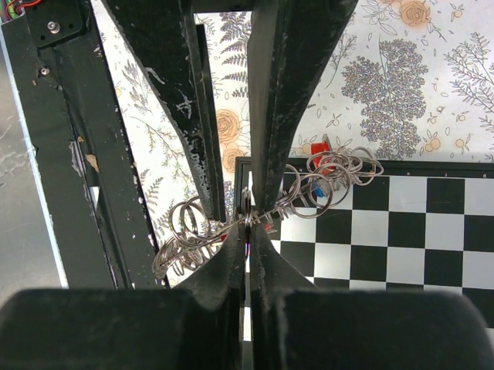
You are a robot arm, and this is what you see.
**Question:** distance left right from fingers to the chessboard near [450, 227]? I need it in cm. Tell me briefly.
**Answer:** Close to 19.7cm to the right.

**Question:** How far forward until the jaws are level with the chessboard? I need it in cm. Tell me briefly.
**Answer:** 9.8cm in the pointing direction.

